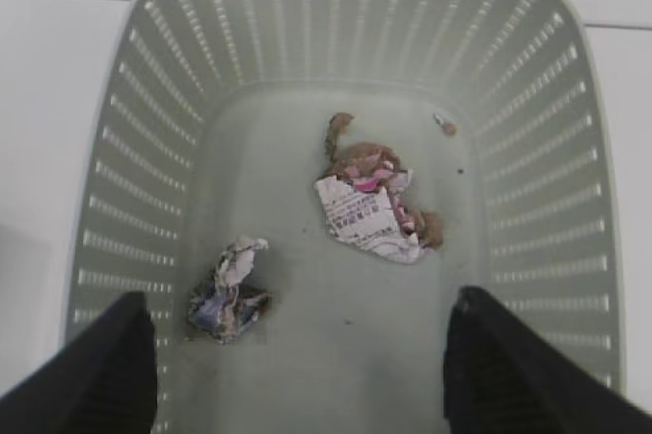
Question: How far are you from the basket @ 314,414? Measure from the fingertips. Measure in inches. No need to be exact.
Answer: 6 in

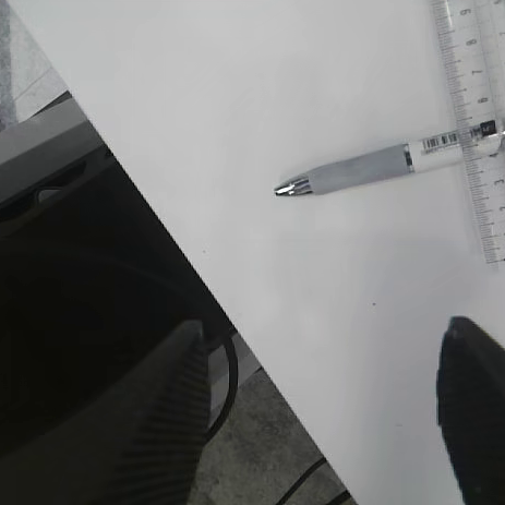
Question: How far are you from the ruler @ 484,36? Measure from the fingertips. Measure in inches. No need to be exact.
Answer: 5 in

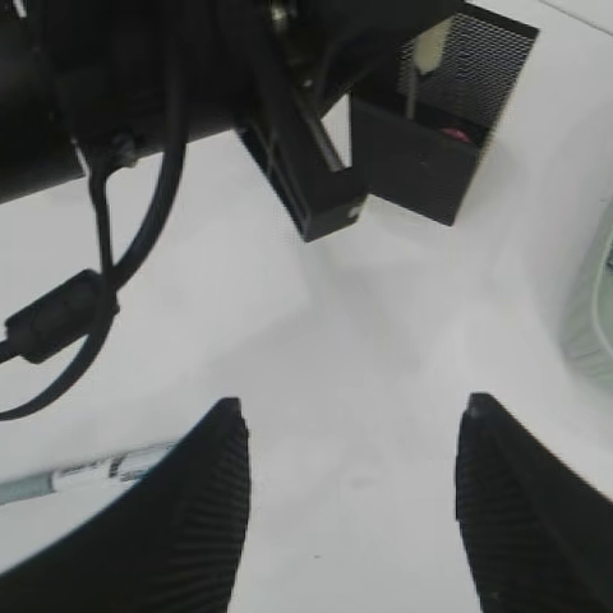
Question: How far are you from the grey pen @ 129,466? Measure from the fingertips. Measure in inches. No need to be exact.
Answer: 11 in

